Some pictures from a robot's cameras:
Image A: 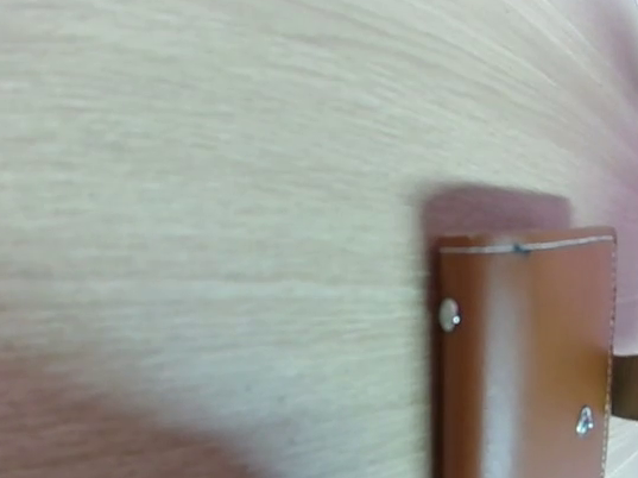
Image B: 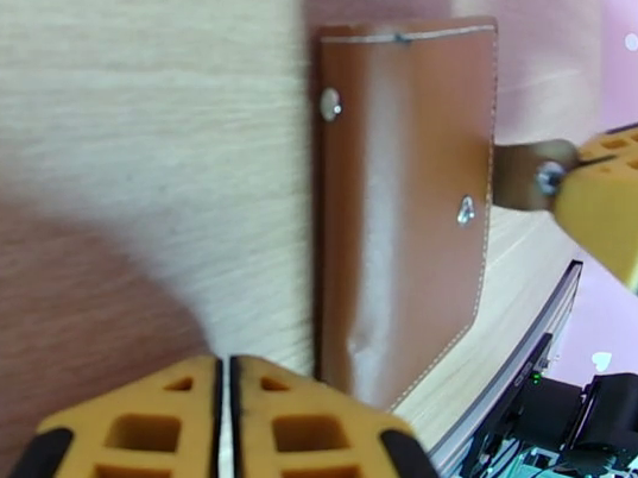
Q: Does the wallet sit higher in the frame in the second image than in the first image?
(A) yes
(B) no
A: (A)
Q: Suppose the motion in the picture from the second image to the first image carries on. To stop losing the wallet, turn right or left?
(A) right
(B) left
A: (A)
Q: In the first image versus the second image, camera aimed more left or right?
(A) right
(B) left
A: (B)
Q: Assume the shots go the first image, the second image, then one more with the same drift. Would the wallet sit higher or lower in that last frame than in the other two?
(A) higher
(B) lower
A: (A)
